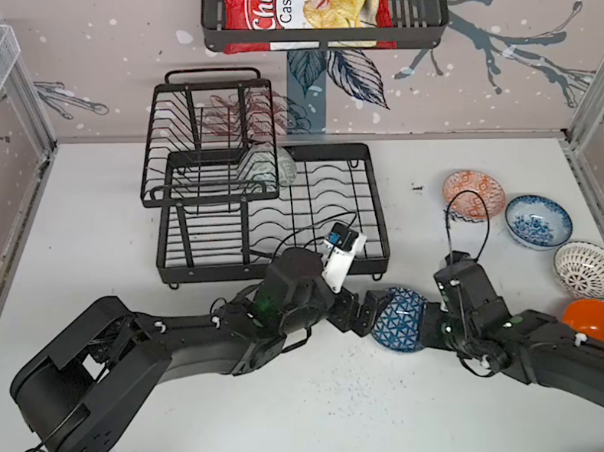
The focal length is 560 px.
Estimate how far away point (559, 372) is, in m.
0.591
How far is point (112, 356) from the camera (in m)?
0.528
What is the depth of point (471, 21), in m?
1.090
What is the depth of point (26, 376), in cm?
49.1
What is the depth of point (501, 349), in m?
0.655
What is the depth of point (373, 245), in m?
1.041
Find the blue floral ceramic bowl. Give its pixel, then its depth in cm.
(537, 219), 107.7 cm
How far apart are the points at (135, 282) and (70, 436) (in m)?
0.560
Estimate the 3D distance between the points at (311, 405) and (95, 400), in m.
0.475
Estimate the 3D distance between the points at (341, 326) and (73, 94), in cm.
78.7
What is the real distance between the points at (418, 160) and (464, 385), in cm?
50.3
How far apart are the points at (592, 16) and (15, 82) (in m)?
1.152
